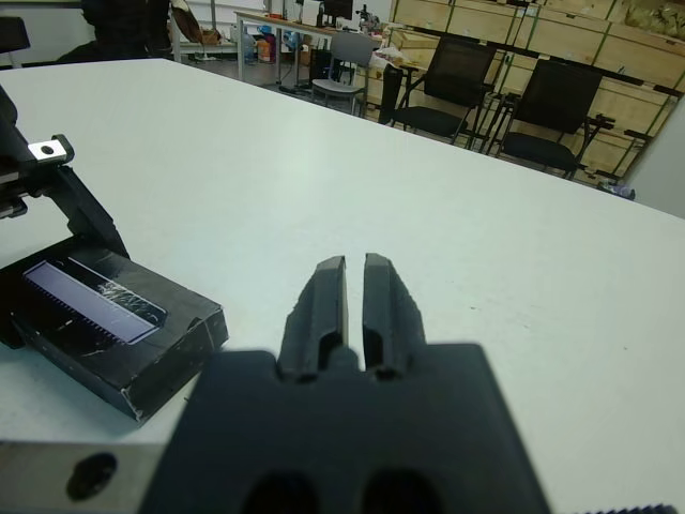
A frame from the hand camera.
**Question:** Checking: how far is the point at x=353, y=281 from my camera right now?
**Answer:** 23.4 centimeters.

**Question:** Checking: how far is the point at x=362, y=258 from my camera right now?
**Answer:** 25.8 centimeters.

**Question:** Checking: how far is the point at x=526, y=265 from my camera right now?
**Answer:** 28.9 centimeters.

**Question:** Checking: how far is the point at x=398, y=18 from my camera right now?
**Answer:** 262.5 centimeters.

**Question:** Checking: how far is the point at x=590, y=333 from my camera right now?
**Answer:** 23.2 centimeters.

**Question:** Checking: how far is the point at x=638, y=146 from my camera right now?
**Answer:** 211.3 centimeters.

